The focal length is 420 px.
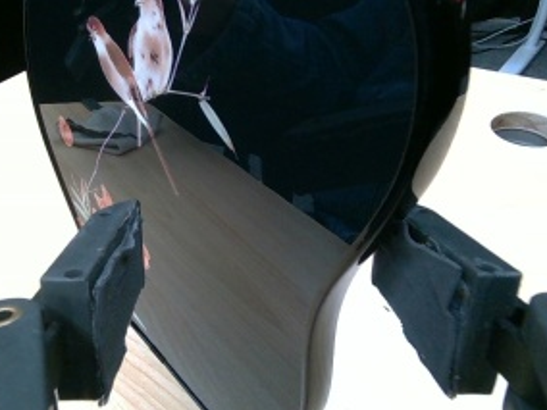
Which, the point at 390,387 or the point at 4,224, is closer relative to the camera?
the point at 390,387

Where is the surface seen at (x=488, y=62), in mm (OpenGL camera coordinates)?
(820, 551, -1701)

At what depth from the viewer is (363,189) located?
0.233 feet

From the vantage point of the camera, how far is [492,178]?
318 mm

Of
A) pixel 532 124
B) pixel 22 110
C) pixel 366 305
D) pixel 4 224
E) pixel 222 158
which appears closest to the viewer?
pixel 222 158

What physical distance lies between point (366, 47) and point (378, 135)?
0.013 meters

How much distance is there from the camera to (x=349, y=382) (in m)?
0.216

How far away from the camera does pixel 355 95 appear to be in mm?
66

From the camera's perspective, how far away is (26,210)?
0.320m

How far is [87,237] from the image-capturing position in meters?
0.079

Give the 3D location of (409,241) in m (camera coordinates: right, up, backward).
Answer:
(0.026, -0.007, -0.085)

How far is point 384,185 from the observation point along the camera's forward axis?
0.225 feet

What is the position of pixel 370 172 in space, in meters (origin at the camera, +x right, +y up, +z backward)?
(0.015, 0.005, -0.069)

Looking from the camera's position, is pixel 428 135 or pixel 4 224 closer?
pixel 428 135

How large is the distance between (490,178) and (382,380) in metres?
0.178

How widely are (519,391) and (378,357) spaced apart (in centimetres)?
16.3

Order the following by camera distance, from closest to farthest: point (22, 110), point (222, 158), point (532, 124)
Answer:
point (222, 158)
point (532, 124)
point (22, 110)

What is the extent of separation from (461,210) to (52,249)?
286mm

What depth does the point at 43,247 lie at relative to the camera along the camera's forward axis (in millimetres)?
291

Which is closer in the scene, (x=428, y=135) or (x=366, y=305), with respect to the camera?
(x=428, y=135)

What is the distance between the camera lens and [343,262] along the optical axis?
3.10 inches
